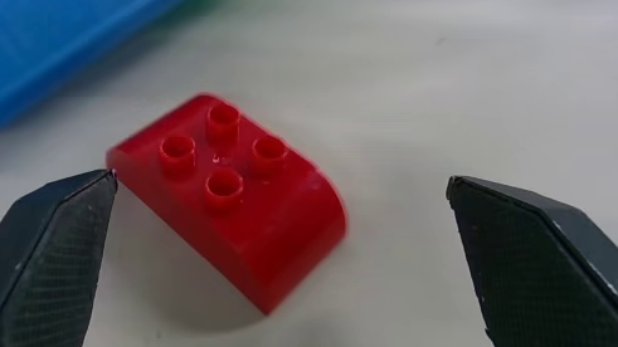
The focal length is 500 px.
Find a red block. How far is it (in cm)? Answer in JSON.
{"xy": [253, 206], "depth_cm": 11.7}
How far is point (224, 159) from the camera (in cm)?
12.4
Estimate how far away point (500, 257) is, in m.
0.082
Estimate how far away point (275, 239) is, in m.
0.114
